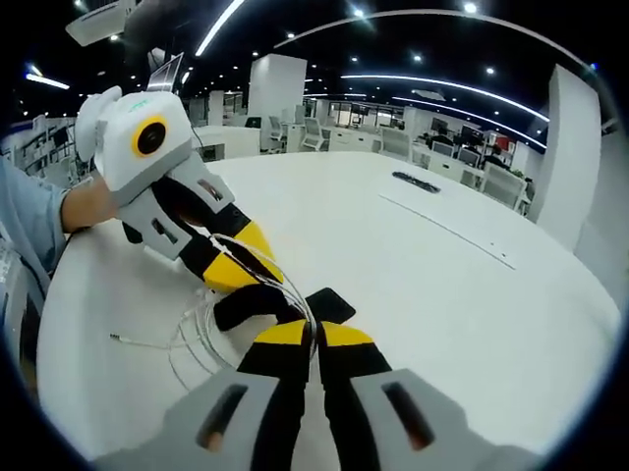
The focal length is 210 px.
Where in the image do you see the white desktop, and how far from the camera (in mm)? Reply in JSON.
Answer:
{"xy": [472, 294], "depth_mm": 177}

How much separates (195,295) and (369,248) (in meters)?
0.19

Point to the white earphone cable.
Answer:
(201,334)

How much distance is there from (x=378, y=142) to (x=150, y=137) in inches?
104.27

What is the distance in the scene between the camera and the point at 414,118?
4625mm

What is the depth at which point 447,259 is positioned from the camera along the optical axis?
0.755 ft

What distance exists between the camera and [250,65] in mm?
3810

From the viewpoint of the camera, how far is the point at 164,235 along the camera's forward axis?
0.376 feet

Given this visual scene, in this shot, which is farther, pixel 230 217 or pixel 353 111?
pixel 353 111

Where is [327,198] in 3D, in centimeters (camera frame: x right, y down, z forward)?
(2.4, -6.1, 35.6)

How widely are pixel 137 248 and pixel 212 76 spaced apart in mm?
6250

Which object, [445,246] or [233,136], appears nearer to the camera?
[445,246]

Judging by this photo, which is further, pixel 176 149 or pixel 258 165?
pixel 258 165

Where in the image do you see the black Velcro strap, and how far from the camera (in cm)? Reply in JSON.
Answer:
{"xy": [330, 305], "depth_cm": 15.7}

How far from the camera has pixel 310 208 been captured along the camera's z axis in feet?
1.02

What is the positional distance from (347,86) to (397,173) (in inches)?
233.21

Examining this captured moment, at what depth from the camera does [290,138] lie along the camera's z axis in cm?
351.0

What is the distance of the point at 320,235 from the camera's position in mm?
249

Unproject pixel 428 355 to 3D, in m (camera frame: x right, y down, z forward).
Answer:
(0.088, 0.094, 0.122)

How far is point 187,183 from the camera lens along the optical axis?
5.19 inches
